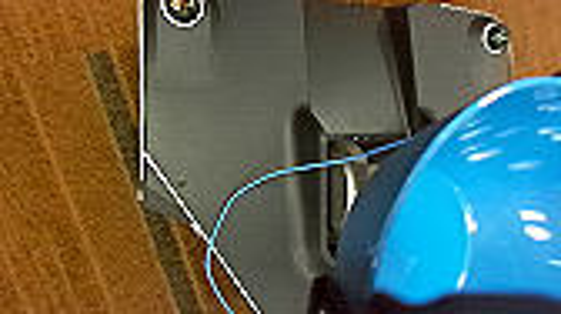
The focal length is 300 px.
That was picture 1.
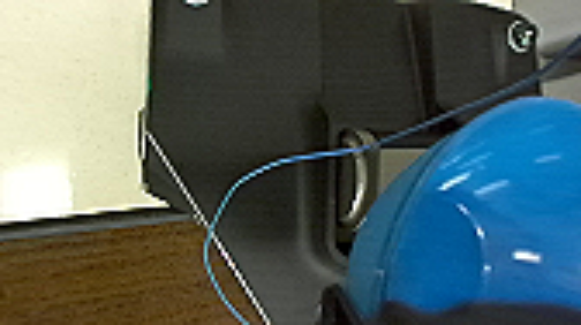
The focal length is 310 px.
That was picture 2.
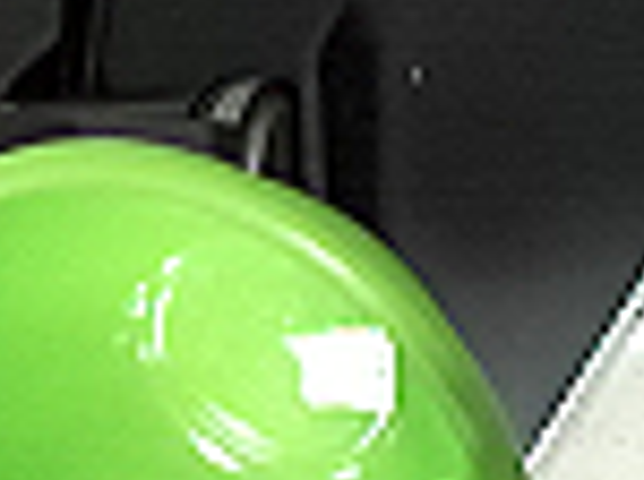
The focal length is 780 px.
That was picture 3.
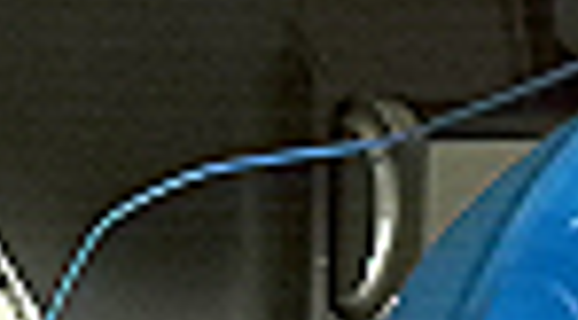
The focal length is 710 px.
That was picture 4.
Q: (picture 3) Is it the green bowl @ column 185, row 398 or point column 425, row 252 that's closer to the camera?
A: the green bowl @ column 185, row 398
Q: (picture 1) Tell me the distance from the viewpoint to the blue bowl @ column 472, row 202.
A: around 175 mm
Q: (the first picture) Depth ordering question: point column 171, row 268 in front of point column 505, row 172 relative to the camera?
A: no
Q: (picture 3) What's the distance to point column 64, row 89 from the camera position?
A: around 514 mm
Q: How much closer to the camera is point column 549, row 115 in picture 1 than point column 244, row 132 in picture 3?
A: 229 mm
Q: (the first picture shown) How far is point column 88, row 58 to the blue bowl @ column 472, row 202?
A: around 711 mm
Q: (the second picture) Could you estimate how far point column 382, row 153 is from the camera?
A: around 350 mm
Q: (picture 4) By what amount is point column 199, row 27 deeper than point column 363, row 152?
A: around 59 mm
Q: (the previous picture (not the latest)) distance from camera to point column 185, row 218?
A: around 167 mm
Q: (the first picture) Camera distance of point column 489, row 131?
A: around 145 mm
